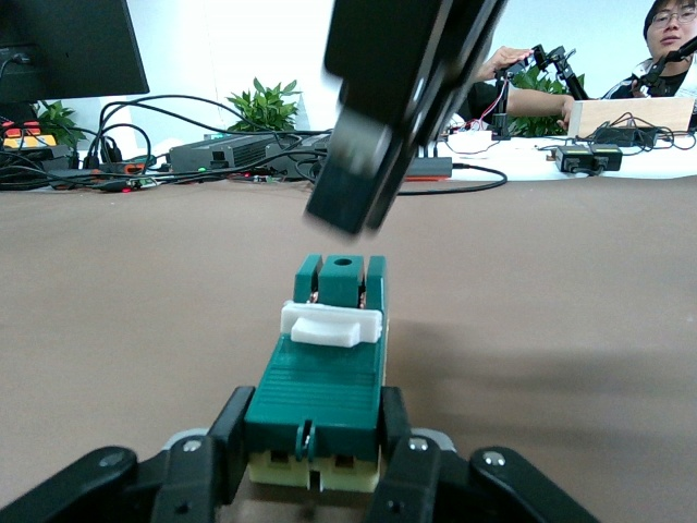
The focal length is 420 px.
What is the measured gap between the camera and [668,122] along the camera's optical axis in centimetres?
103.5

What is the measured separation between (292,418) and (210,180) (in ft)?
2.054

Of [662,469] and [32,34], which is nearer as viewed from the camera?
[662,469]

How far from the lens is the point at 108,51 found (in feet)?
2.470

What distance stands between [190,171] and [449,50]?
0.673 meters

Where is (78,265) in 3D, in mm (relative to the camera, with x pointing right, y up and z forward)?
(-234, 1, 360)

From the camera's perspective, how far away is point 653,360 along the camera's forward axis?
201 mm

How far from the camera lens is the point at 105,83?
0.778 metres

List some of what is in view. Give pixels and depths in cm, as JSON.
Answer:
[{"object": "white lever", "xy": [331, 323], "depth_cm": 17.0}]

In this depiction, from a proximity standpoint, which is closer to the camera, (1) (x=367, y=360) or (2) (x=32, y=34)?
(1) (x=367, y=360)

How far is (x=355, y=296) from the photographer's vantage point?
0.188 metres

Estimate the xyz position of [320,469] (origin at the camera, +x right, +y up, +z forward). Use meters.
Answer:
(-0.010, -0.066, 0.136)

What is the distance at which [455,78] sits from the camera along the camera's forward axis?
16.9 cm

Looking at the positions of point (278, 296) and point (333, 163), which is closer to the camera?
point (333, 163)

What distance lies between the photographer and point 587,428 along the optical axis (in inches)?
6.41

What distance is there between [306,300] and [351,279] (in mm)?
22

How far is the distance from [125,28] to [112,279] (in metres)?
0.627

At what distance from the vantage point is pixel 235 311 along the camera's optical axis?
0.269 m
